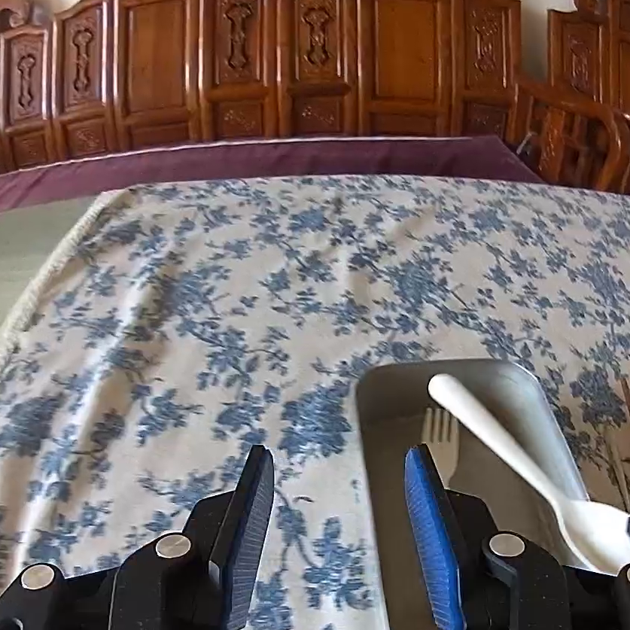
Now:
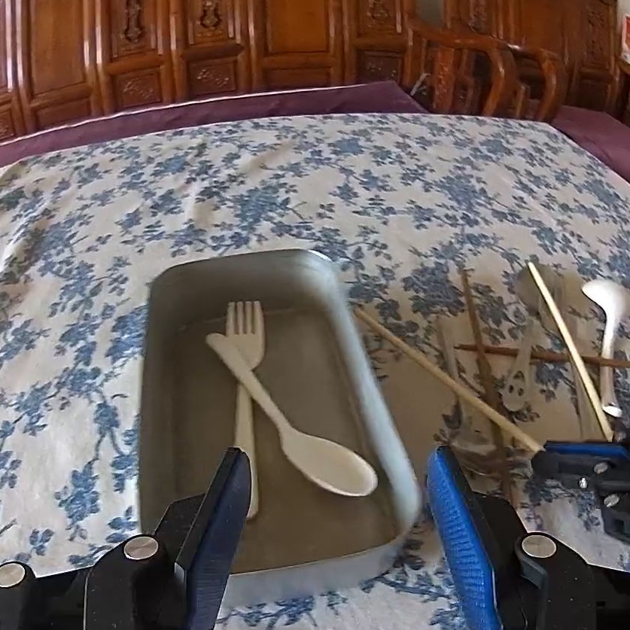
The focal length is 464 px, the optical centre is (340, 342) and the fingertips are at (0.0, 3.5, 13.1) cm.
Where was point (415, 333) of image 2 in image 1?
[588, 444]
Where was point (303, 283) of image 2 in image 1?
[500, 392]
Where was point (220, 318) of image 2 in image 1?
[407, 418]
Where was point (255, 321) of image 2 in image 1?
[451, 429]
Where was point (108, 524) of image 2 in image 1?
out of view
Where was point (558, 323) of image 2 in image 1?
out of view
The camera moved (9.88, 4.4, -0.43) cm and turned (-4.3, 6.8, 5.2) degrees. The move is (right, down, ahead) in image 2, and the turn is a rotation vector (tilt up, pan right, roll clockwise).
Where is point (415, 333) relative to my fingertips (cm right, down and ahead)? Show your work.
In image 1: (588, 444)
Lens distortion: too large to triangulate
Estimated depth ~ 33.6 cm
Right of the camera = (x - centre x) * depth / focal length = (415 - 340) * 33.6 / 464 = 5.4 cm
Down from the camera = (y - centre y) * depth / focal length = (333 - 342) * 33.6 / 464 = -0.7 cm
Offset = (right, down, depth) - fingertips = (5.4, -0.7, 33.6) - (0.0, 3.5, 13.1) = (5.4, -4.2, 20.5) cm
Between the fingers? no
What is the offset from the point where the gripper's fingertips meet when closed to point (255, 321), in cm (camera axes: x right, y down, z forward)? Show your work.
In image 1: (451, 429)
Lens distortion: small
Without the rotation = (451, 429) rotated by (4.3, -6.8, -5.2) degrees = (399, 384)
Shift in x = 399 - 255 = 144 px
Pixels from centre = 399 - 340 = 59 px
Depth = (focal length * move right - pixels from centre * move ahead) / shift = (464 * 9.88 - 59 * (-0.43)) / 144 = (4584.32 - (-25.37)) / 144 = 4609.69 / 144 = 32.0 cm
Right of the camera = (x - centre x) * depth / focal length = (255 - 340) * 32.0 / 464 = -5.9 cm
Down from the camera = (y - centre y) * depth / focal length = (321 - 342) * 32.0 / 464 = -1.4 cm
Offset = (right, down, depth) - fingertips = (-5.9, -1.4, 32.0) - (0.0, 3.5, 13.1) = (-5.9, -4.9, 18.9) cm
Between the fingers? no
